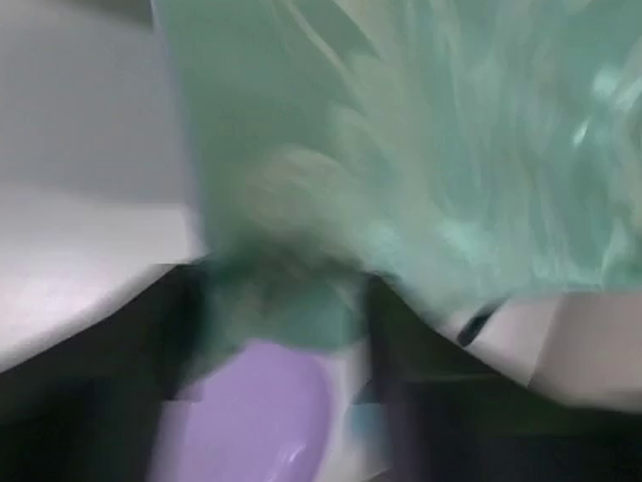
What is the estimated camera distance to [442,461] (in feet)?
0.220

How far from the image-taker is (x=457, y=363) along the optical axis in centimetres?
9.2

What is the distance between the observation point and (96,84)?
0.268 meters

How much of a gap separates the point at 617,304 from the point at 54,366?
89.2cm

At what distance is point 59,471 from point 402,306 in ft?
0.210

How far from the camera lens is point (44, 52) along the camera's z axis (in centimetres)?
24.8

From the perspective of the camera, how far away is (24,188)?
0.864 ft

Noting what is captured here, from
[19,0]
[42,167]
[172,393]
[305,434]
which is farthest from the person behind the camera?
[305,434]

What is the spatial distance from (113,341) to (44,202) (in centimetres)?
19.5

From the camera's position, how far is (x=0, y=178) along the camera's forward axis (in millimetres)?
255

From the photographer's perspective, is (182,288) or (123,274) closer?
(182,288)

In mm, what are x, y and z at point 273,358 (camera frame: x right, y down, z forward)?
(-31, 76, 430)

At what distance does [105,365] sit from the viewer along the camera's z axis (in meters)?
0.092

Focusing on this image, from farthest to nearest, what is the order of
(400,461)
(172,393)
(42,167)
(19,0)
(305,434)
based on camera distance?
(305,434), (42,167), (19,0), (172,393), (400,461)

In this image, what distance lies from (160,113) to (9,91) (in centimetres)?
6.9

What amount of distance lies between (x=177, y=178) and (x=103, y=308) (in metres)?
0.072

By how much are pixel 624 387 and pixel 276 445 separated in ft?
1.896

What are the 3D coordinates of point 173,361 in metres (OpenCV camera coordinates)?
(-0.030, 0.024, 0.134)

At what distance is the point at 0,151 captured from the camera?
251 mm

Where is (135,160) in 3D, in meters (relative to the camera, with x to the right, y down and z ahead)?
(-0.084, -0.037, 0.296)

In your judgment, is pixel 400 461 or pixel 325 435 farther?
pixel 325 435

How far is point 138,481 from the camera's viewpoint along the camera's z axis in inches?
4.33
